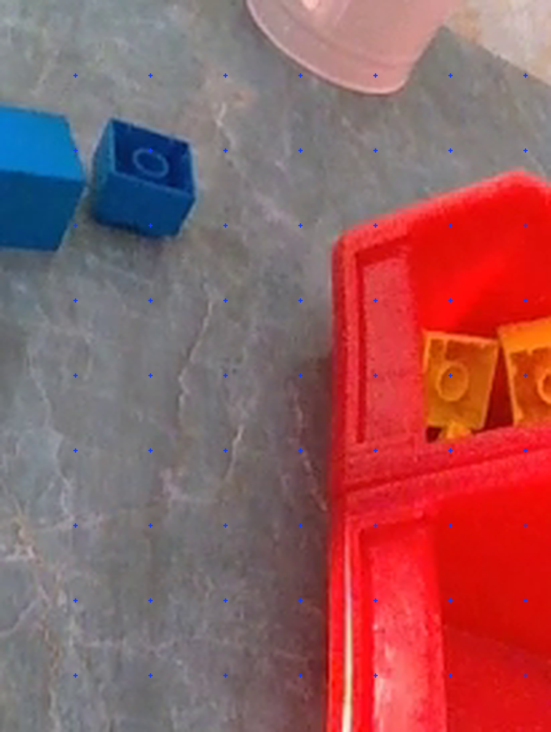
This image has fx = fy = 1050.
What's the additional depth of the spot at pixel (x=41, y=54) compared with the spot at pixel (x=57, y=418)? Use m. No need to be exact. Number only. 0.12
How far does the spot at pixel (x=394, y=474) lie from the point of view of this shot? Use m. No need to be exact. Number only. 0.30
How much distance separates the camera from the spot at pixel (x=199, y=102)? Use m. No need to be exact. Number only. 0.46
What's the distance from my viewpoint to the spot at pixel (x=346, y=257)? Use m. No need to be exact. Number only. 0.37
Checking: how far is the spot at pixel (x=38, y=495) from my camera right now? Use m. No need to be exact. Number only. 0.29
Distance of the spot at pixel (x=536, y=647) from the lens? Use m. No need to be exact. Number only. 0.33
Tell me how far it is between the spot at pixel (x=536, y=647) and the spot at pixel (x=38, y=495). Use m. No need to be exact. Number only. 0.16
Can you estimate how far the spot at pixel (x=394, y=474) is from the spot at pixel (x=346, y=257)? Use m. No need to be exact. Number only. 0.10
